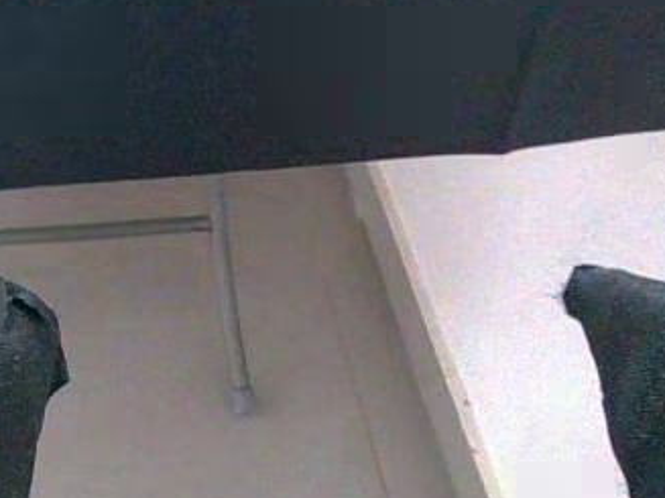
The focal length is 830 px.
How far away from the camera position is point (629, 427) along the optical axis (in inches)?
3.72

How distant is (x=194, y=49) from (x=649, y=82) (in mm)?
210

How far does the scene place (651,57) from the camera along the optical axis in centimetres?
38.1

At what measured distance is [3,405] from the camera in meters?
0.082

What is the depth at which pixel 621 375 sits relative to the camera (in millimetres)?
97

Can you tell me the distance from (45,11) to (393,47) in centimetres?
14.1

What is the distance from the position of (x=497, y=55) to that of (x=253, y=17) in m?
0.109

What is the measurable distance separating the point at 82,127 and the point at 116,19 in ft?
0.172

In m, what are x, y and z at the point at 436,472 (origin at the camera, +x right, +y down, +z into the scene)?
(0.121, 0.265, 1.001)

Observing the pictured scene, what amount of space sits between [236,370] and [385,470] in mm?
214

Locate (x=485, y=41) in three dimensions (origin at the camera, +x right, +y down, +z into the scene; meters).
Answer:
(0.064, -0.088, 0.355)

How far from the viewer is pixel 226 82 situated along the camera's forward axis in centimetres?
34.1

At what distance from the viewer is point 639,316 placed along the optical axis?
94 mm

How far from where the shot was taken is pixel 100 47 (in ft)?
1.044

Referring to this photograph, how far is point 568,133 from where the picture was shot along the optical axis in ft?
1.320

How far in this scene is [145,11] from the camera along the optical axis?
12.28 inches

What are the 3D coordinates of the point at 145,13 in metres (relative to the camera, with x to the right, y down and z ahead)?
(-0.072, -0.091, 0.312)
